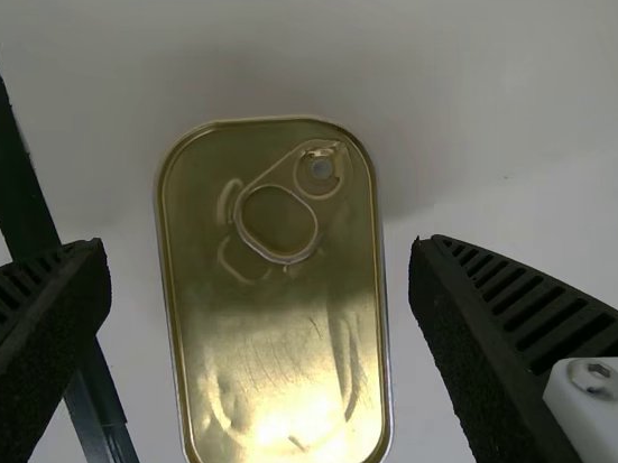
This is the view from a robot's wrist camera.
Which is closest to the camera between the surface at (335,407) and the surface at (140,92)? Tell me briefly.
The surface at (335,407), I think.

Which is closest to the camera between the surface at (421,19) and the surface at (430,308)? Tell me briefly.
The surface at (430,308), I think.

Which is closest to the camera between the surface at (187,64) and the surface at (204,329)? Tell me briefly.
The surface at (204,329), I think.

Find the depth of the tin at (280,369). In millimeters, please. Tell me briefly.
Estimated at 117 mm.

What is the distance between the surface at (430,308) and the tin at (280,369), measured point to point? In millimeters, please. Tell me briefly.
Somewhere around 42 mm.

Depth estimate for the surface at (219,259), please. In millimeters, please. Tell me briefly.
About 112 mm.

